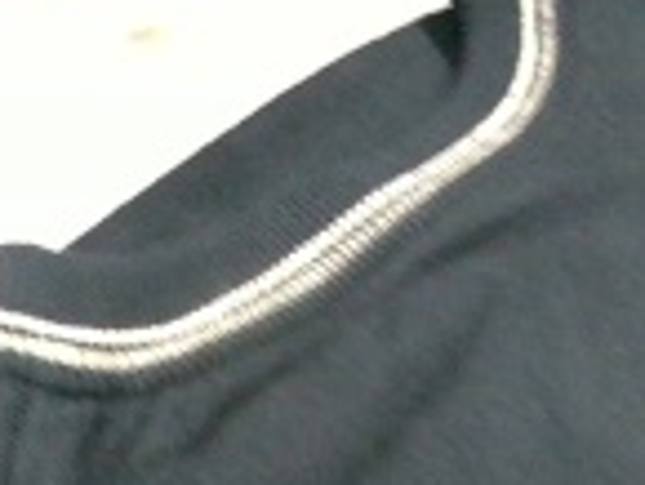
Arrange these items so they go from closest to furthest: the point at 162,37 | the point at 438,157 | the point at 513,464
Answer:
the point at 513,464 < the point at 438,157 < the point at 162,37

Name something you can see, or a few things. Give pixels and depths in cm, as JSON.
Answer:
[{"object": "cloth", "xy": [455, 482], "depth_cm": 16.1}]

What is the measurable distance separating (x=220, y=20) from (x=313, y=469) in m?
0.17

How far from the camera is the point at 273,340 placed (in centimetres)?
18.0

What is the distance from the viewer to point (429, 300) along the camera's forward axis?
0.634 feet

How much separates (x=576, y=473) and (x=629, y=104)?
0.359 ft

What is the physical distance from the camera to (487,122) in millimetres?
233

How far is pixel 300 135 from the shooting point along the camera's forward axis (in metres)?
0.24

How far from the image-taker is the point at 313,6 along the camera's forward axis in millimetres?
298

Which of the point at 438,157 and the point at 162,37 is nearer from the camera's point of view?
the point at 438,157

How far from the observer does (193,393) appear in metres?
0.17

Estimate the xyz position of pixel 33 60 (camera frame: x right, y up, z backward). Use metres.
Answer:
(-0.084, 0.052, -0.278)

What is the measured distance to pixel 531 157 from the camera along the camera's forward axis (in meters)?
0.22

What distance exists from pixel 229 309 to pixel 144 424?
30mm

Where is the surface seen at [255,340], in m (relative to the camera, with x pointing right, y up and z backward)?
(-0.013, -0.018, -0.179)

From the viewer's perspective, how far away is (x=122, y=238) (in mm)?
210

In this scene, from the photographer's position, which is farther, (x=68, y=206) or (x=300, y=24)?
(x=300, y=24)

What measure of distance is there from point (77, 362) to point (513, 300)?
86mm
